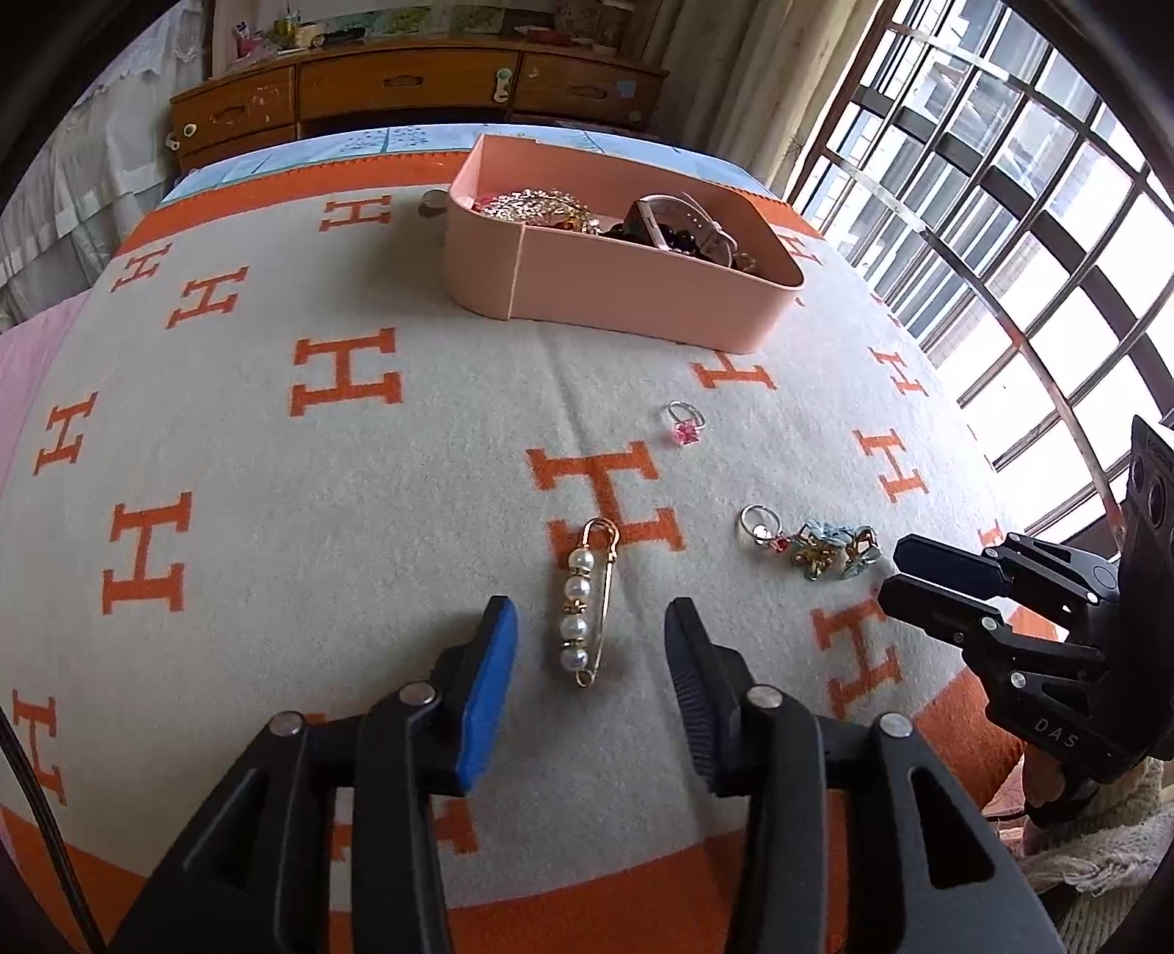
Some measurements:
I need to know which of the pink tray and the orange-and-cream blanket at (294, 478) is farther from the camera. Answer in a sentence. -> The pink tray sits farther back.
Looking at the picture, what's the actual width of the pearl brooch pin? Tell me briefly. -> About 0.014 m across.
How far off is the pearl brooch pin from whoever took this picture? Tell me briefly. -> 0.135 m or so.
How far is the pearl brooch pin at (588, 602) away from the pink tray at (632, 276)? Tell me briefly. -> 0.131 m or so.
